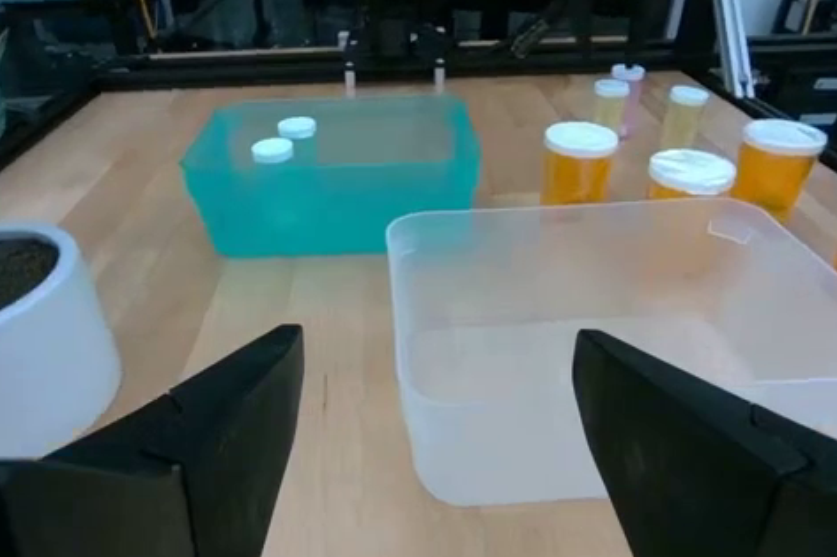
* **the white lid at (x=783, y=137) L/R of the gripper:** Right.
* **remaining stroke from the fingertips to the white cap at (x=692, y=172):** 227 mm.
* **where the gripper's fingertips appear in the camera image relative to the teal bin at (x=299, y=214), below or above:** Below.
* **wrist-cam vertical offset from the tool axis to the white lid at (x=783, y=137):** 3 mm up.
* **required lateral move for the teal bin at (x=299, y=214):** Left.
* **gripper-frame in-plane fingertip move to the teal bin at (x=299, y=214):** 69 mm left / 45 mm down.
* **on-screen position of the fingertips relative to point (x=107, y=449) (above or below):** Above.
